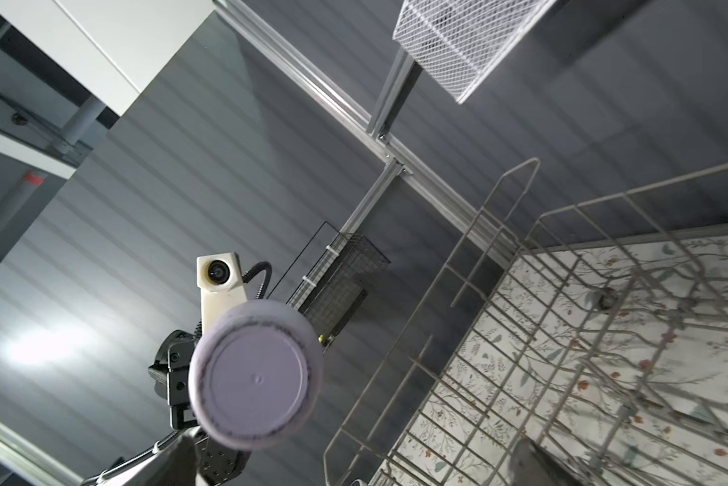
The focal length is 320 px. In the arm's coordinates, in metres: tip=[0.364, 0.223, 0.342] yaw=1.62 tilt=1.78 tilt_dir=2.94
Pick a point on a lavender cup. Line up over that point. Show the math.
Lavender cup: at (255, 379)
Spot straight below the gripper: below the picture
Error right in the picture ~ -0.019 m
Error up in the picture ~ 0.033 m
Picture right, in the arm's axes = (cos(yaw), sin(yaw)) = (cos(1.62), sin(1.62)) = (-0.049, 0.999)
Picture up, in the arm's axes = (-sin(yaw), cos(yaw)) = (-0.999, -0.049)
Move = error right * picture right + error up * picture up = -0.019 * (-0.049, 0.999) + 0.033 * (-0.999, -0.049) = (-0.032, -0.021) m
Goal = tip + move = (0.364, 0.223) + (-0.032, -0.021) = (0.332, 0.202) m
Distance to move = sqrt((-0.032)**2 + (-0.021)**2) = 0.038 m
Already lined up (within 0.02 m)? 0.038 >= 0.02, so no
